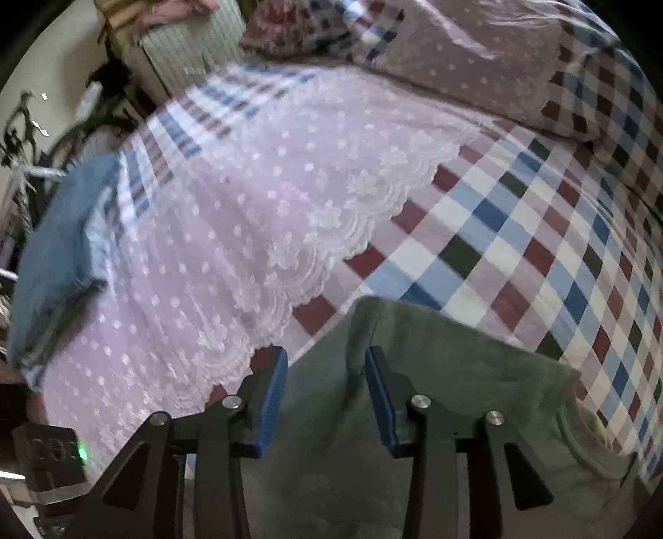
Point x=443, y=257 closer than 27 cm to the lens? Yes.
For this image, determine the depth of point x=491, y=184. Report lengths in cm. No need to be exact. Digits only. 17
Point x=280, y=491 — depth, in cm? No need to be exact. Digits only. 13
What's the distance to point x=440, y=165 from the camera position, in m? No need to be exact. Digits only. 0.18
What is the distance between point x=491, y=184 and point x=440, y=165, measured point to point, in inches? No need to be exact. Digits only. 2
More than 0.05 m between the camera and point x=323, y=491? Yes.
